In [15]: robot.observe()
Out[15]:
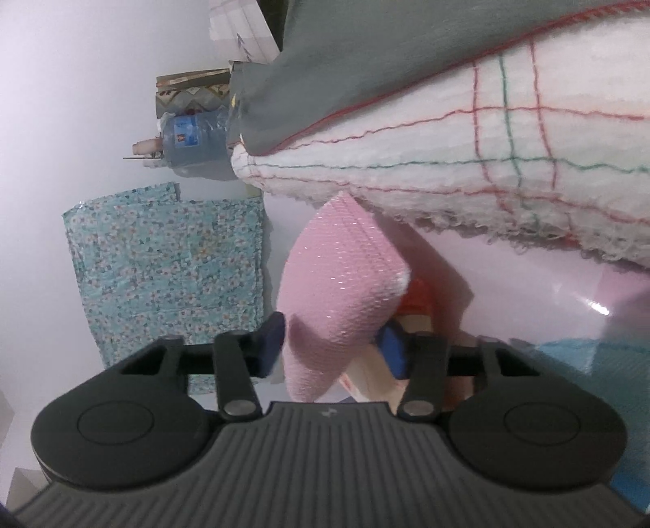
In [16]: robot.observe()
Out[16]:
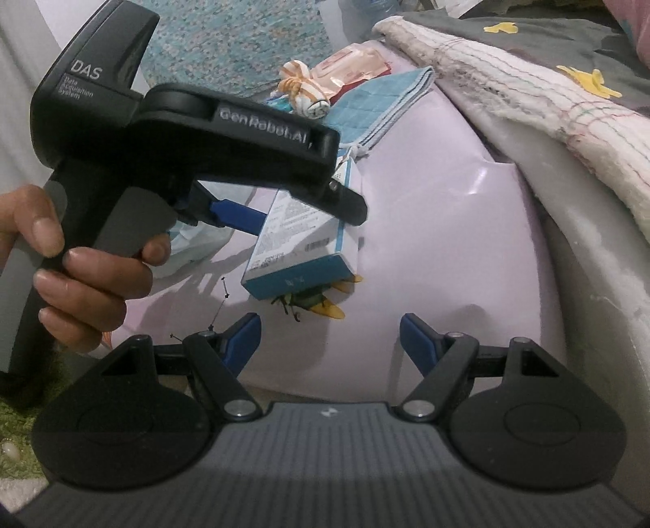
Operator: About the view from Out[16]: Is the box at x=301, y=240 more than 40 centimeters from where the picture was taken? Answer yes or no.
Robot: No.
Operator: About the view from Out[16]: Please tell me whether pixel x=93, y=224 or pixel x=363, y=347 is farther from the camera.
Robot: Pixel x=363, y=347.
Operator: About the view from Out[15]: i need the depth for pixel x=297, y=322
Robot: 13 centimeters or so.
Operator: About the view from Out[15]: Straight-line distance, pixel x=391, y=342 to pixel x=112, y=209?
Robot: I'd say 172 centimeters.
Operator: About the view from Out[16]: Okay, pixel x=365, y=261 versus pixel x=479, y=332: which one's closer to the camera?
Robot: Looks like pixel x=479, y=332.
